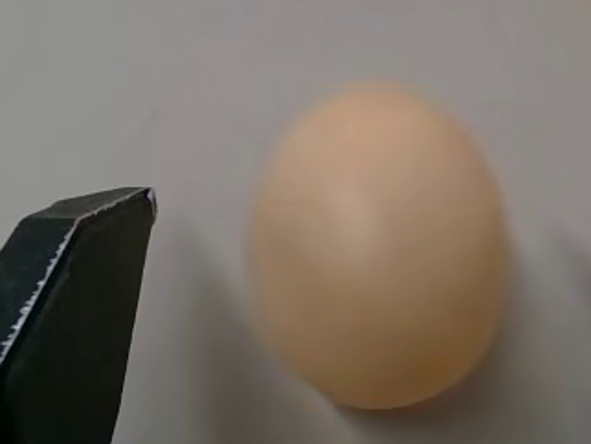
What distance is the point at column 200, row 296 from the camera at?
121 millimeters.
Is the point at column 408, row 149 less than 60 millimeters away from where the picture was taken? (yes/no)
No.
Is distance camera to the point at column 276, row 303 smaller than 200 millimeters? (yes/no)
Yes.
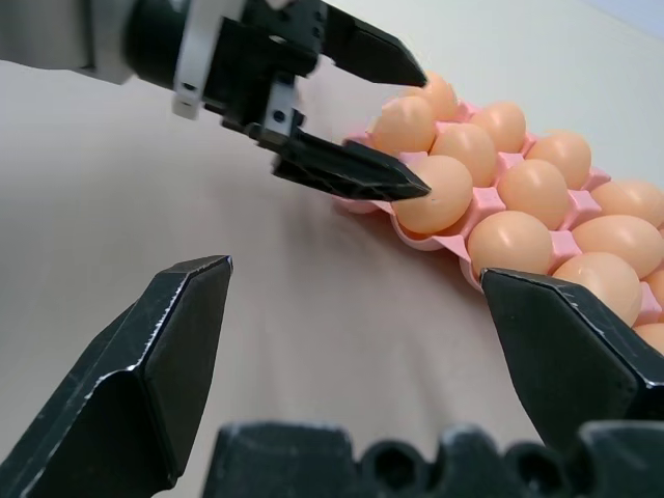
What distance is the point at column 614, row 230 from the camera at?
220 millimeters.
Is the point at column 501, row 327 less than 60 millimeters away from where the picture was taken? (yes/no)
No.
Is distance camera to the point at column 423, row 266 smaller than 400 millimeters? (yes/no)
Yes.
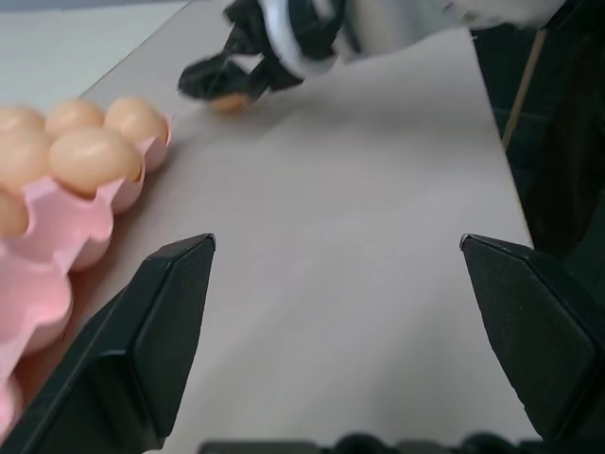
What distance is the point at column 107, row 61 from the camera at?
430 millimeters.
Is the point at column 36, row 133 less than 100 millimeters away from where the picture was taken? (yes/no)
No.
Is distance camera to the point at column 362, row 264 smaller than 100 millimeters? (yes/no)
No.
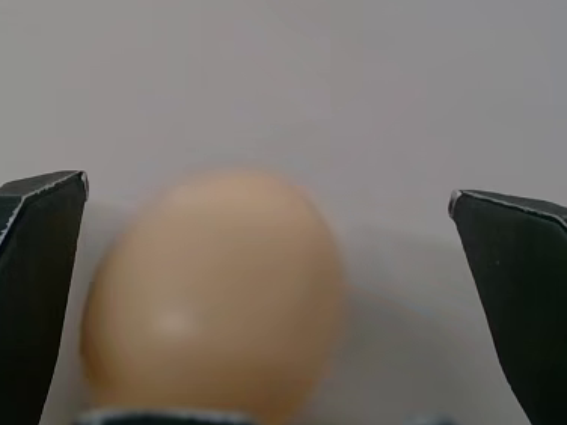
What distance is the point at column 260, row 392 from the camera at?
80 millimeters.
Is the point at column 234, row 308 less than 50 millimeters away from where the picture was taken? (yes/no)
No.
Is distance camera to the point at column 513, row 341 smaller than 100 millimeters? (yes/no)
Yes.
